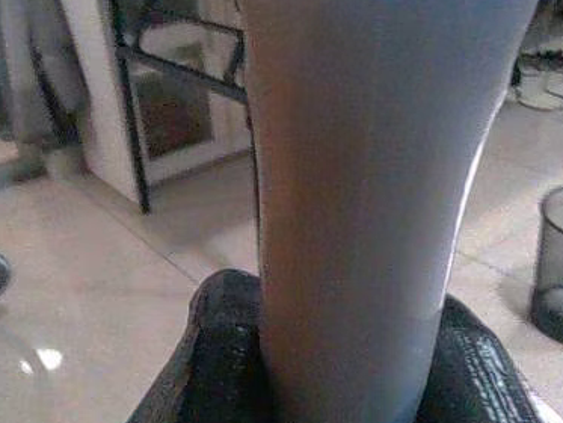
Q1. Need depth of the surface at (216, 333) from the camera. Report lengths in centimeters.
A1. 7.0 cm

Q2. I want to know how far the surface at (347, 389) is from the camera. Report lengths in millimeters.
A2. 63 mm

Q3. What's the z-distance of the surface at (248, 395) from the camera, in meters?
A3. 0.060 m

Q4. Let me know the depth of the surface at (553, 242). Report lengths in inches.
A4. 42.4 in

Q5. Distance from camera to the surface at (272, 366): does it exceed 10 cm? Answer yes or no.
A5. no

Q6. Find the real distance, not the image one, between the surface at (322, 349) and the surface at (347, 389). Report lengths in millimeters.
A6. 6 mm

